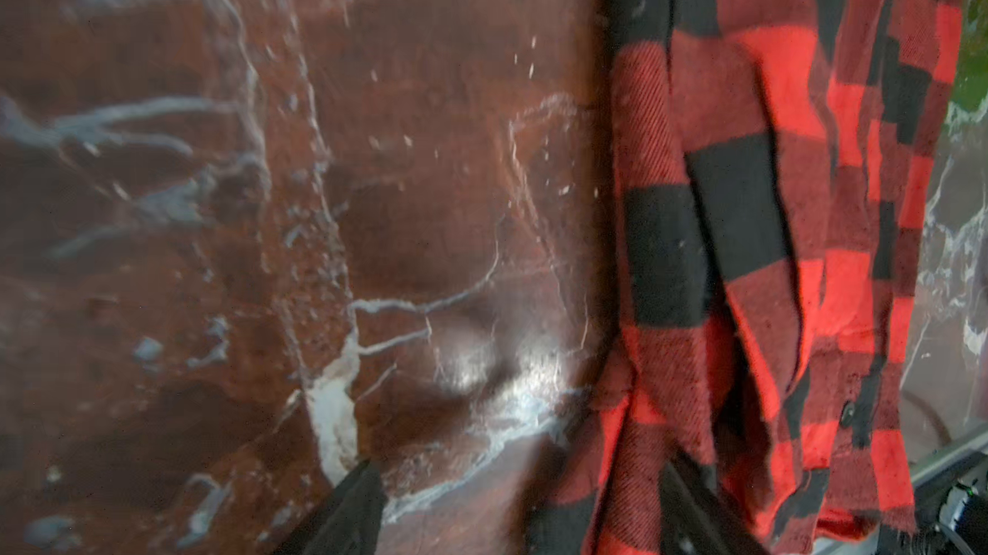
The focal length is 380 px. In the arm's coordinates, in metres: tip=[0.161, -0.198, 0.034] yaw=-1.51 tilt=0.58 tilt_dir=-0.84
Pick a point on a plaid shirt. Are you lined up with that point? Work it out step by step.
Plaid shirt: pixel (784, 43)
Where the gripper would land: (476, 431)
Offset right in the image ≈ 0.101 m
Offset up in the image ≈ 0.117 m
Image right, in the arm's axes = (cos(yaw), sin(yaw)) = (cos(-1.51), sin(-1.51)) = (0.061, -0.998)
Image up, in the arm's axes = (-sin(yaw), cos(yaw)) = (0.998, 0.061)
Move = offset right × image right + offset up × image up = 0.101 × (0.061, -0.998) + 0.117 × (0.998, 0.061) = (0.123, -0.094) m
New position = tip + move = (0.161, -0.198) + (0.123, -0.094) = (0.284, -0.292) m
Distance to move = √(0.123² + (-0.094)²) = 0.155 m
Lined up (within 0.02 m)? 0.155 ≥ 0.02, so no
